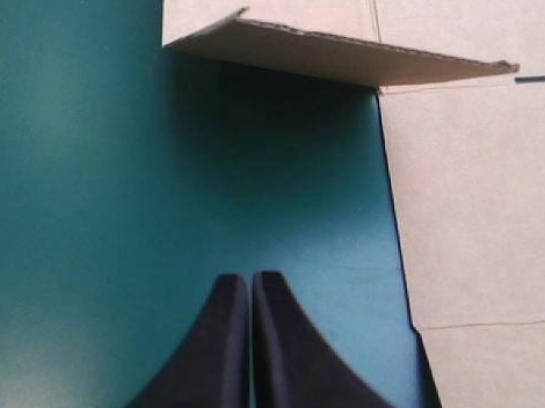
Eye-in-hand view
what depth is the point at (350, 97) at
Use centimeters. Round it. Close to 26 cm.
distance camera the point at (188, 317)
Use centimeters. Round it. Its depth is about 22 cm.
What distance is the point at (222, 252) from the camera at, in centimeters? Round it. The camera is 23 cm from the point at (222, 252).
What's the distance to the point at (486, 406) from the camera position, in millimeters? Roughly 212 mm.
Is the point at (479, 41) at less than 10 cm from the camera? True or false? False
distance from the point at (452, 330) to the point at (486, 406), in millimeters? It comes to 27 mm.
